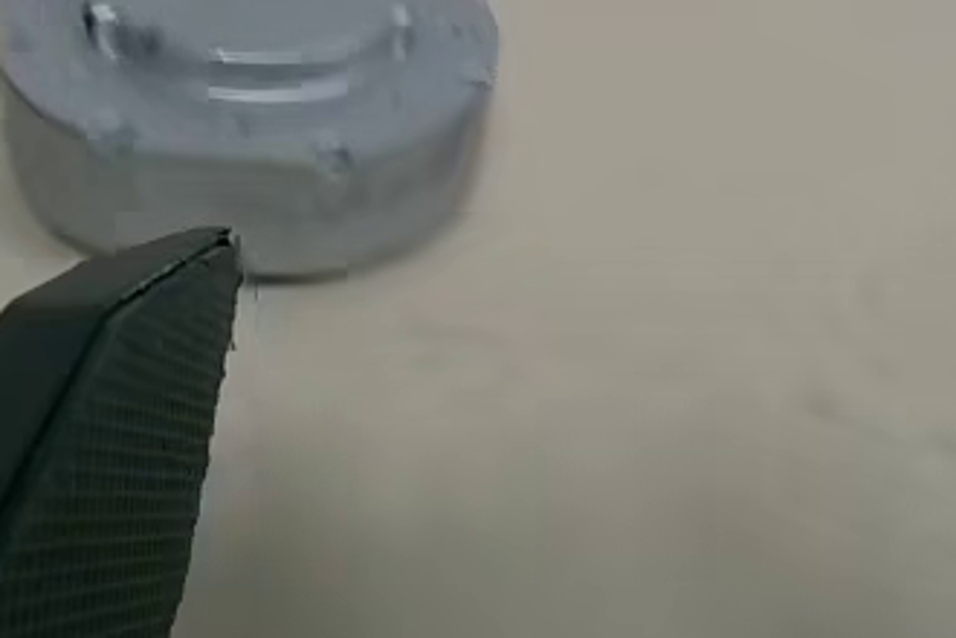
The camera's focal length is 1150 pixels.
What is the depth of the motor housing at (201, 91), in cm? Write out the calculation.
Real size ≈ 7.2 cm
Edges: (1, 91), (493, 91)
Apparent size = 493 - 1 = 492 px
Depth = focal length * real size / apparent size = 1150 * 7.2 / 492 = 16.8 cm
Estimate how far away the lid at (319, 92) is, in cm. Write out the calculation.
Real size ≈ 7.2 cm
Edges: (1, 92), (493, 92)
Apparent size = 493 - 1 = 492 px
Depth = focal length * real size / apparent size = 1150 * 7.2 / 492 = 16.8 cm
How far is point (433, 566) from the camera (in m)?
0.130
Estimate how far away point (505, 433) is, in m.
0.157
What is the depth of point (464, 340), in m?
0.173
